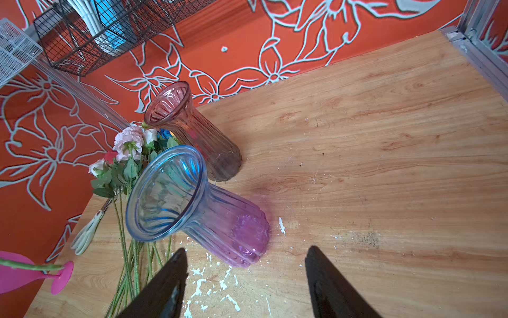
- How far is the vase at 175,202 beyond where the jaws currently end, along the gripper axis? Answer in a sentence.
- Looking down the gripper's axis, the fingertips are behind the vase at 175,202 by 115 mm.
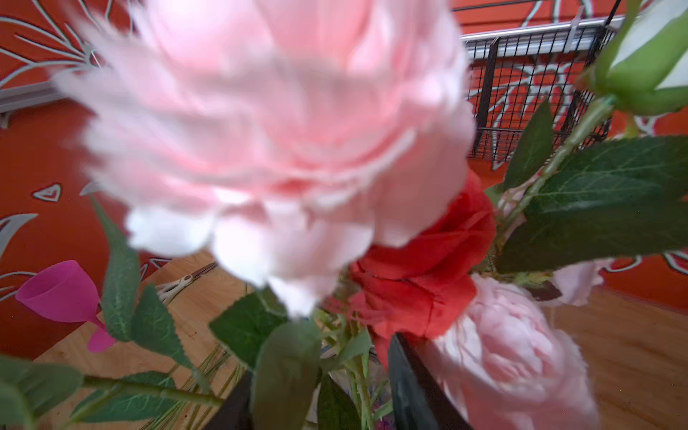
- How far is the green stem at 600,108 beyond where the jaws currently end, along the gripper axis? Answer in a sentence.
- Looking down the gripper's axis, the fingertips are behind the green stem at 600,108 by 54 mm.
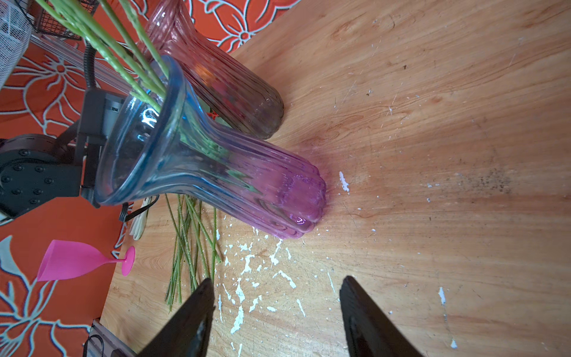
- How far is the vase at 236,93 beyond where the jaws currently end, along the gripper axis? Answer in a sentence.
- Looking down the gripper's axis, the fingertips are behind the vase at 236,93 by 259 mm.
